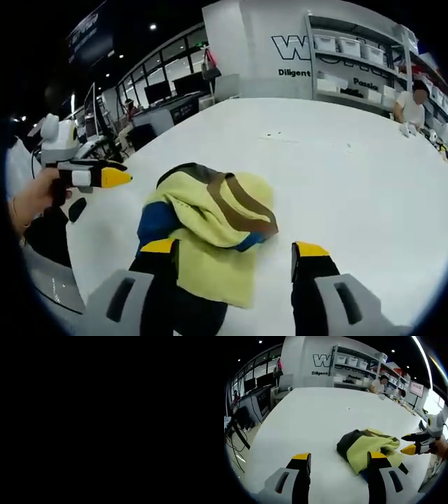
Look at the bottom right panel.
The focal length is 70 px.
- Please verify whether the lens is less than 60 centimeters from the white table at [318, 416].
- yes
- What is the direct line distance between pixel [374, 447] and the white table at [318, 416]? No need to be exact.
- approx 27 centimeters
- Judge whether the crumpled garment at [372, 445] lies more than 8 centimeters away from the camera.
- yes
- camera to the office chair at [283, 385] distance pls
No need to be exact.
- Somewhere near 143 centimeters.
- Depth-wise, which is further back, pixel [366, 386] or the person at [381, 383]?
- Pixel [366, 386] is the farther one.
